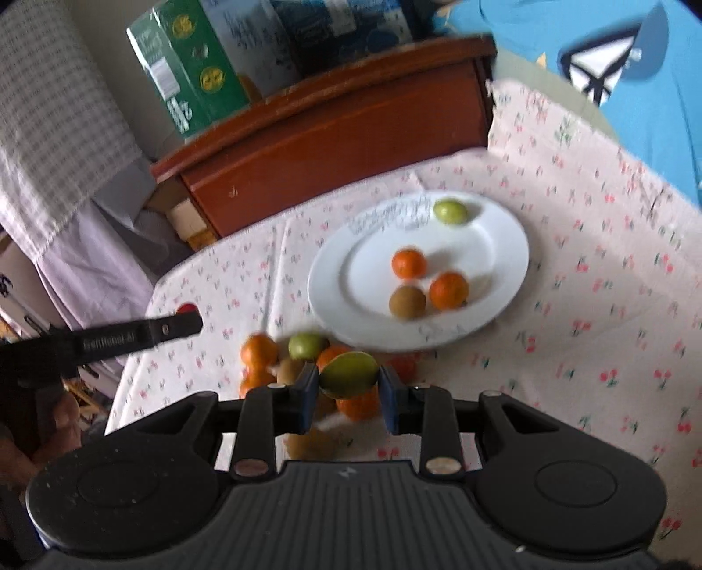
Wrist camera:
> Which one is deeper in the image, the spot at x=230, y=412 or the spot at x=161, y=93? Answer in a sentence.
The spot at x=161, y=93 is further away.
> How far would I have to move to get from the spot at x=149, y=139 to the spot at x=161, y=93 in a straight line? Give it in cm. Answer in a sentence.
The distance is about 47.2 centimeters.
> Does the spot at x=451, y=105 sit beyond the 30 centimeters mark from the camera? Return a boolean.
true
> How far into the scene is the spot at x=508, y=371, counting from the camera? Give it in cm. Answer in a sentence.
That's 19.4 centimeters.
> What's the depth to the spot at x=562, y=278? Give it in cm. Tell me briefly.
Depth: 22.4 centimeters.
> What is the depth value of the spot at x=248, y=261? Give it in cm. Tell me briefly.
Around 42.1 centimeters.
> Find the depth of the spot at x=149, y=139. Give it in cm. Tell me briefly.
About 67.3 centimeters from the camera.
> Find the distance between the spot at x=562, y=278 and the spot at x=451, y=105. Give it in cm. Tell me briefly.
approx 27.5 centimeters
